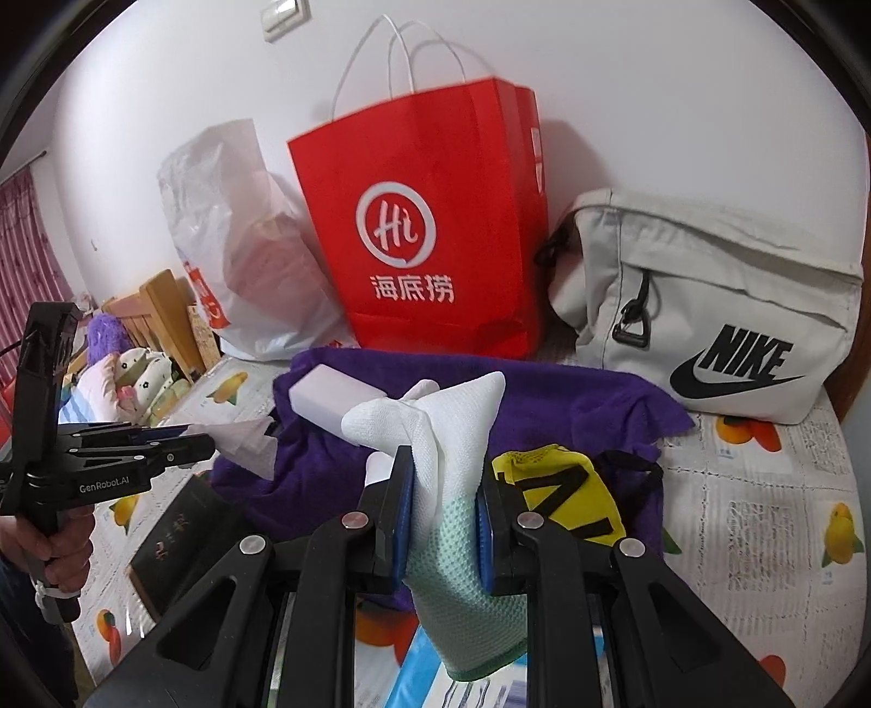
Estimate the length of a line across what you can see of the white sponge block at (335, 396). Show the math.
True size ≈ 5.5 cm
Edge pixels: (320, 427), (347, 374)
Apparent size = √((347 − 320)² + (427 − 374)²) = 59 px
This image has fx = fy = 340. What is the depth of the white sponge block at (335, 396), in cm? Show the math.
Distance from the camera = focal length × true size ÷ apparent size = 340 × 5.5 ÷ 59 = 31.7 cm
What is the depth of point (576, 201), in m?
0.244
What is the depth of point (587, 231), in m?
0.240
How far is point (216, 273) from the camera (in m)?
0.313
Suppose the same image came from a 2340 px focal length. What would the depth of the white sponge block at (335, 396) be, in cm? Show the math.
Distance from the camera = focal length × true size ÷ apparent size = 2340 × 5.5 ÷ 59 = 218.1 cm
